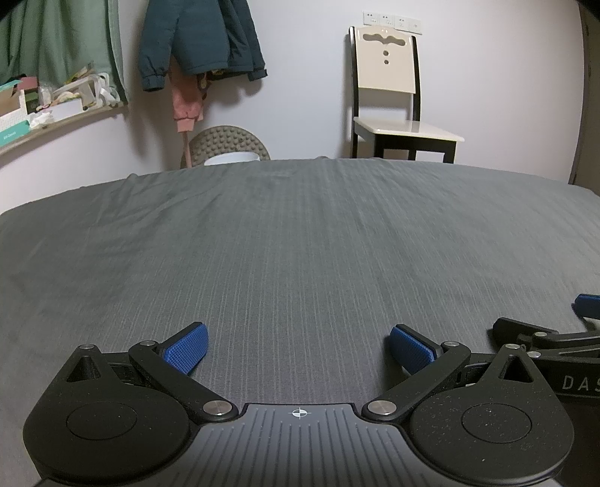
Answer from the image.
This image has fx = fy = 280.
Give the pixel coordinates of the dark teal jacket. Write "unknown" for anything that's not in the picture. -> [199, 38]
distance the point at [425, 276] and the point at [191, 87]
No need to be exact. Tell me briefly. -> It comes to 118 cm.
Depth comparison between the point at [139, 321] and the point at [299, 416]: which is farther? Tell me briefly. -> The point at [139, 321] lies farther out.
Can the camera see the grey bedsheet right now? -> Yes.
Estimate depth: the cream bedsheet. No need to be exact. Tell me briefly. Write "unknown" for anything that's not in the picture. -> unknown
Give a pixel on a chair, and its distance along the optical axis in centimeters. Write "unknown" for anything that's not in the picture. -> [390, 94], 122 cm
